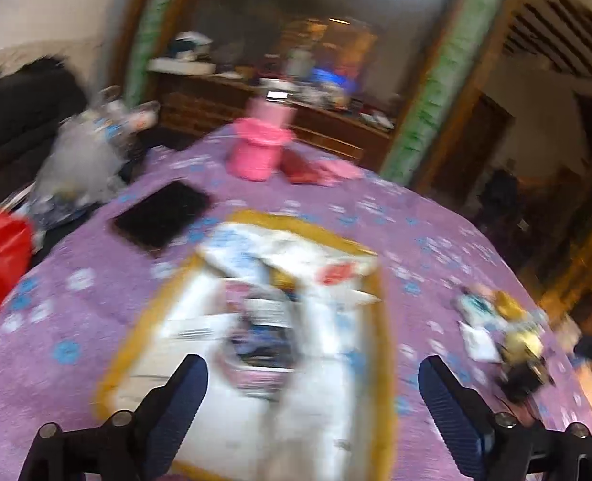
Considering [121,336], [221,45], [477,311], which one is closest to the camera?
[121,336]

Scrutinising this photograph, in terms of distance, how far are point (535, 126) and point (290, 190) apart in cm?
472.4

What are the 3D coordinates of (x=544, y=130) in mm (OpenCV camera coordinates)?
(3700, -1854, 3056)

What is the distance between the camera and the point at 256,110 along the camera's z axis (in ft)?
1.54

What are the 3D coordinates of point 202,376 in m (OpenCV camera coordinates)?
(-0.037, 0.052, 0.102)

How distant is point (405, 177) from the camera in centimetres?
154.4

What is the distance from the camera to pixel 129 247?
28.2cm

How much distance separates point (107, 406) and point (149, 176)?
354mm

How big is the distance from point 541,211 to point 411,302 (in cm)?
365.1

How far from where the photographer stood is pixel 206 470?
0.453 ft

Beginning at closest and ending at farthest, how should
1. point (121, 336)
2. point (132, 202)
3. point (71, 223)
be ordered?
point (121, 336) → point (132, 202) → point (71, 223)

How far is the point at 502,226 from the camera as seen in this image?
285.1 centimetres

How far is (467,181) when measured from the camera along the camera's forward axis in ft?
13.62

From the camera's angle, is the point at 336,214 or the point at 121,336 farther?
the point at 336,214

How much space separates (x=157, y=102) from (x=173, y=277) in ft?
4.47

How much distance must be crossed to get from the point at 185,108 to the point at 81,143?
2.215 feet

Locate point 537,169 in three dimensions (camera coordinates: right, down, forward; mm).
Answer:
(3616, -1236, 3265)

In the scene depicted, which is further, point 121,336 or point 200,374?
point 121,336

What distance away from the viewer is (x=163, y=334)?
0.22m

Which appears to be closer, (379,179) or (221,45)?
(379,179)

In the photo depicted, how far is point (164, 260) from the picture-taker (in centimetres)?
29.1

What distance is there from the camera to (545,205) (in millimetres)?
2614

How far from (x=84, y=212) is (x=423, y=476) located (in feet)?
3.38
